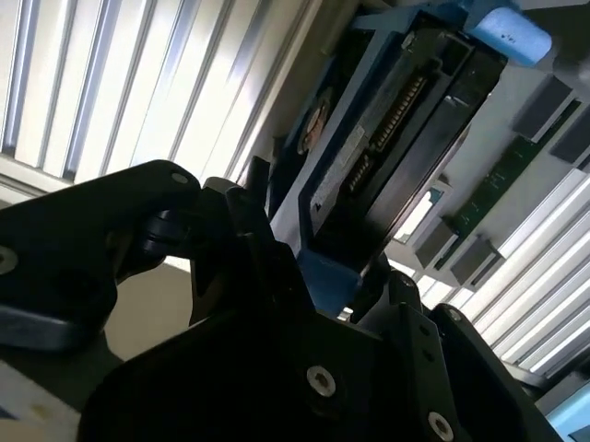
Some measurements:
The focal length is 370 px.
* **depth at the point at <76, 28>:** 0.212m.
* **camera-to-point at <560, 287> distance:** 0.317m.
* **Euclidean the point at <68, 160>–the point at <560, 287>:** 0.408m.
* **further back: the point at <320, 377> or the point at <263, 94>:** The point at <263, 94>.
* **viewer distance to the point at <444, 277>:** 0.299m.
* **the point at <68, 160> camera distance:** 0.252m.
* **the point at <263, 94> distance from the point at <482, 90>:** 0.166m.
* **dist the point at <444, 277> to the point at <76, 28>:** 0.310m.
